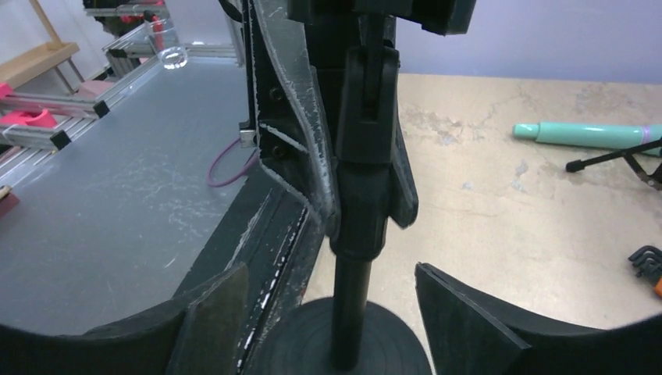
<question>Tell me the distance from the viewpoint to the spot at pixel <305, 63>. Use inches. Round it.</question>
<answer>The spot at pixel <305, 63> sits about 6 inches away.</answer>
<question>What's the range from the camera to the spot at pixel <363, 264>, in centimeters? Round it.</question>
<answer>The depth is 14 centimeters.</answer>
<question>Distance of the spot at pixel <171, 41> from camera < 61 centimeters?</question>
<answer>no</answer>
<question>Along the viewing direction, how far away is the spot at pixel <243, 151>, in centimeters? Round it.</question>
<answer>Estimated at 58 centimeters.</answer>
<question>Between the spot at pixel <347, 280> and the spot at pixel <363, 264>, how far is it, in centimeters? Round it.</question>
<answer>Straight line: 1 centimeter.</answer>
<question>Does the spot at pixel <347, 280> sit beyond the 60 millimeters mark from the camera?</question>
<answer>yes</answer>
